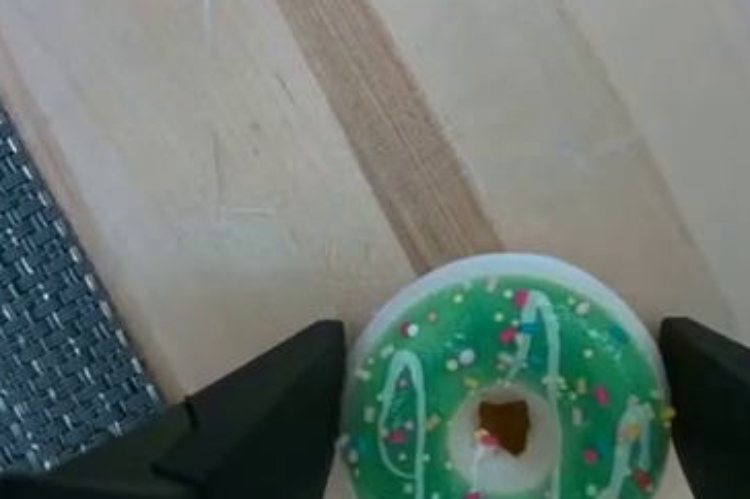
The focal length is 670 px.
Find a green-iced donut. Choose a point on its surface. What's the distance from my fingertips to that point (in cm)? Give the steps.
Where the fingertips would meet: pixel (507, 355), depth: about 11.0 cm
Green-iced donut: pixel (503, 434), depth: about 9.2 cm
Forward = object depth - fingertip depth = 9.2 - 11.0 = -1.8 cm
Right of the fingertips: about -0.2 cm
Down from the fingertips: about 0.8 cm
Distance = sqrt(forward^2 + right^2 + down^2) = sqrt((-1.8)^2 + (-0.2)^2 + 0.8^2) = 2.0 cm
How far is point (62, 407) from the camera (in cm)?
10.7
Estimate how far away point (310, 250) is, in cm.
10.5
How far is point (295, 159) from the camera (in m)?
0.105
